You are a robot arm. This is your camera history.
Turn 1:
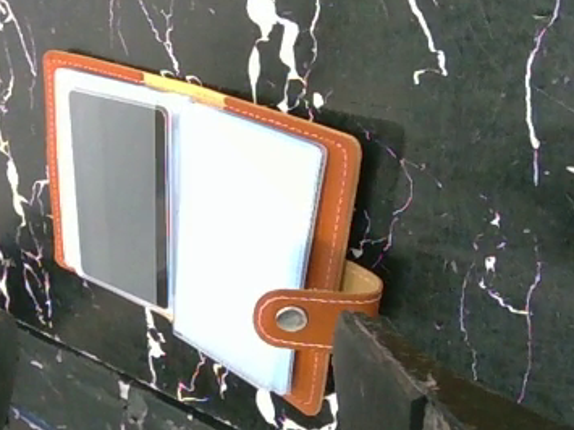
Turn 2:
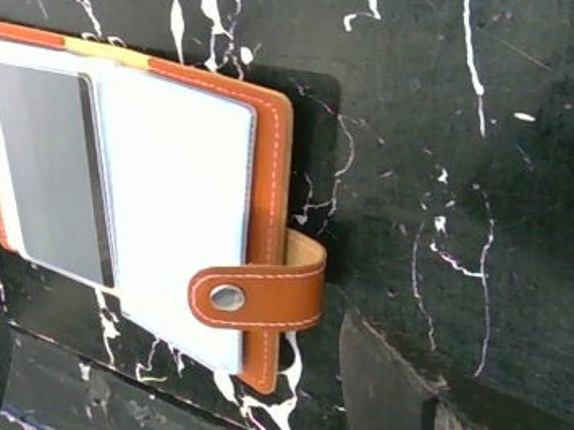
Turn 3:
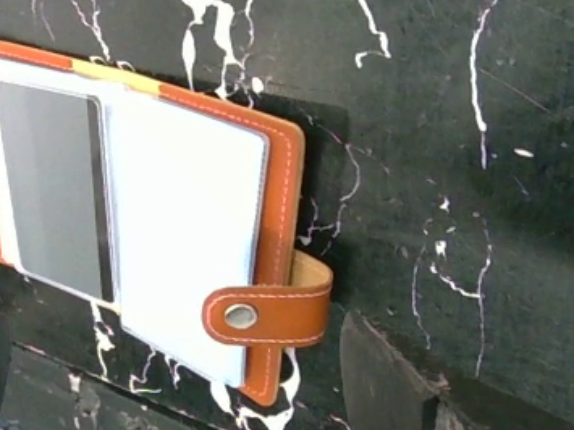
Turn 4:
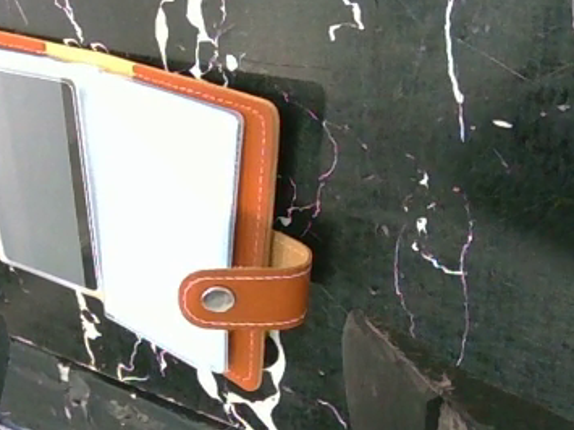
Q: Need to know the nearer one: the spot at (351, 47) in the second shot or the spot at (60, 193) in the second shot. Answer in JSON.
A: {"value": "spot at (351, 47) in the second shot"}
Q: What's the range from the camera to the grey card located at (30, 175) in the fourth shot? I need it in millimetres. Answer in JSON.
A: {"value_mm": 263}
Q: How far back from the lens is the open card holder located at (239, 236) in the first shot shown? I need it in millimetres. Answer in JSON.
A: {"value_mm": 245}
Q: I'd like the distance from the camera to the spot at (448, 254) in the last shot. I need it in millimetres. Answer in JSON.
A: {"value_mm": 201}
